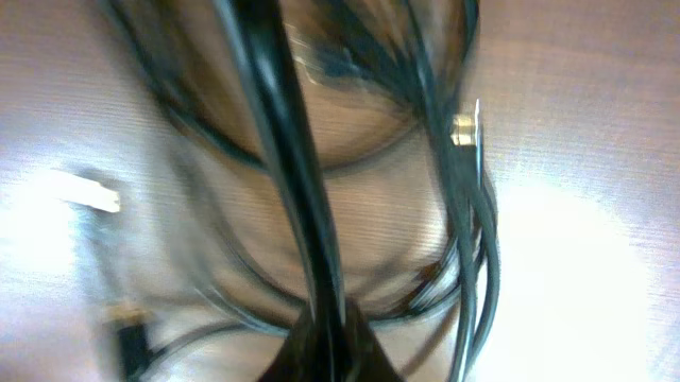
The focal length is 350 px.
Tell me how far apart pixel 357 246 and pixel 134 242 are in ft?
0.36

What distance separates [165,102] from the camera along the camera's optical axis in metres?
0.14

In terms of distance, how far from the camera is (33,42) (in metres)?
0.14

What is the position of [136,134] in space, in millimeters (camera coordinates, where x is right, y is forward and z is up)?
(-86, 147, 24)

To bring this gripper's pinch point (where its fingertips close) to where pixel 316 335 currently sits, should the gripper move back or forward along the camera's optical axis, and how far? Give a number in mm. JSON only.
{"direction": "back", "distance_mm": 24}

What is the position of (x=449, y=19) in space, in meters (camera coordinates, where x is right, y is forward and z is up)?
(0.039, 0.118, 0.059)

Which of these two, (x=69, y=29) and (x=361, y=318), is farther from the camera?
(x=69, y=29)

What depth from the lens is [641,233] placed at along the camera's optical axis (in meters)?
0.14

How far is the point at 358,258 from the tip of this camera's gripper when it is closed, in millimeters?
64

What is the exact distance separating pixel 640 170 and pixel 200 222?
0.18 meters

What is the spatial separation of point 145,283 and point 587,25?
0.726 feet

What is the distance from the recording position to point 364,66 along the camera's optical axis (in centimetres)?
12.5

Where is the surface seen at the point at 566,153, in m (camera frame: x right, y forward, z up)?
(0.088, 0.131, 0.014)

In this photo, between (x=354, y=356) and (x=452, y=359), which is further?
(x=452, y=359)

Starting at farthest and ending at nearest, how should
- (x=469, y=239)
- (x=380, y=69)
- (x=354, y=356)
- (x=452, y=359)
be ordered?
1. (x=452, y=359)
2. (x=469, y=239)
3. (x=380, y=69)
4. (x=354, y=356)

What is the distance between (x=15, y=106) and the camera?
0.486 ft

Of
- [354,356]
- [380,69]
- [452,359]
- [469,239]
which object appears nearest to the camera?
[354,356]

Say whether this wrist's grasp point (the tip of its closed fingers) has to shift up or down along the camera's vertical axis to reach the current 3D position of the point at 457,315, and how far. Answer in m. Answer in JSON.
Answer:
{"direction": "down", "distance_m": 0.025}

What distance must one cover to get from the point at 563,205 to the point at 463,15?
0.278 ft

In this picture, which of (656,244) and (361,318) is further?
(656,244)

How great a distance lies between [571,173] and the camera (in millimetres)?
133

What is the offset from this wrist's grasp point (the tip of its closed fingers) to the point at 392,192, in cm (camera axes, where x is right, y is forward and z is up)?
(2.3, 5.0, 3.4)

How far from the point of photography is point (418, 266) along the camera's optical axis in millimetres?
156

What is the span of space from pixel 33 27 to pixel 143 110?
0.165 ft

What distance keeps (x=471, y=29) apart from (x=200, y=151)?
115mm

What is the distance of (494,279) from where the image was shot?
0.15 m

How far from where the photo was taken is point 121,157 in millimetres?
152
